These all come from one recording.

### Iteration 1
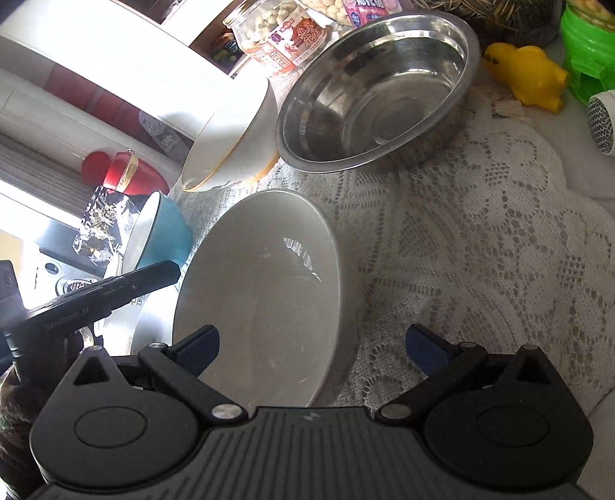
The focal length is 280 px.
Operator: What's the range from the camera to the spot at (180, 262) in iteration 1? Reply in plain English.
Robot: Maybe 365 mm.

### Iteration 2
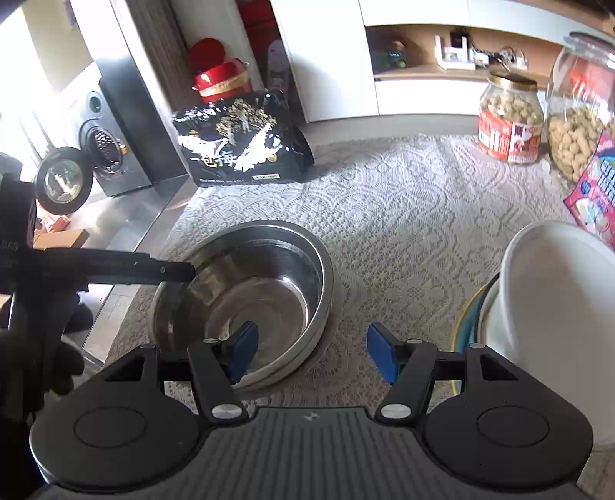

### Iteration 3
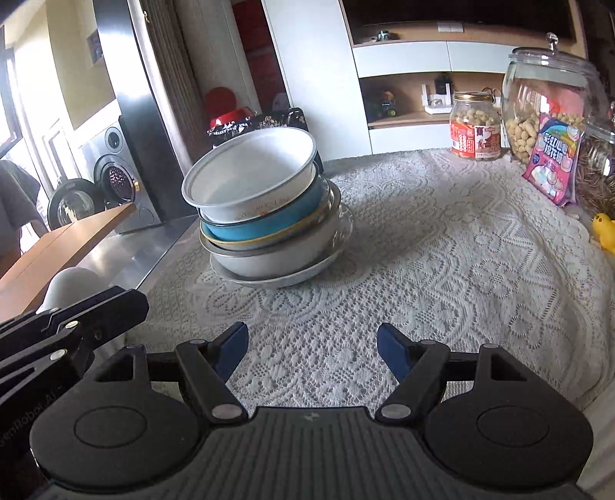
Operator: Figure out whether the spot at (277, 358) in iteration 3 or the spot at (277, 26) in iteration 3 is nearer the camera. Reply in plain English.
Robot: That would be the spot at (277, 358) in iteration 3.
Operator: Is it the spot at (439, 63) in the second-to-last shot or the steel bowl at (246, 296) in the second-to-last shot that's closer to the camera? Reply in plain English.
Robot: The steel bowl at (246, 296) in the second-to-last shot is closest.
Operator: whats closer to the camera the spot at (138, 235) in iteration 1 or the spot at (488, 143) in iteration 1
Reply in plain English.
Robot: Should be the spot at (488, 143) in iteration 1.
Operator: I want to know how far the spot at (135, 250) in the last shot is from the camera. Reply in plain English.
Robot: The depth is 1635 mm.
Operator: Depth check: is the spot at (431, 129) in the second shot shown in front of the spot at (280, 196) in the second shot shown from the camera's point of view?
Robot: no
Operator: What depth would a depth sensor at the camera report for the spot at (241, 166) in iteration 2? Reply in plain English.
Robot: The depth is 446 mm.
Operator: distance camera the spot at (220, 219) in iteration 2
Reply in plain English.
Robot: It's 439 mm away.
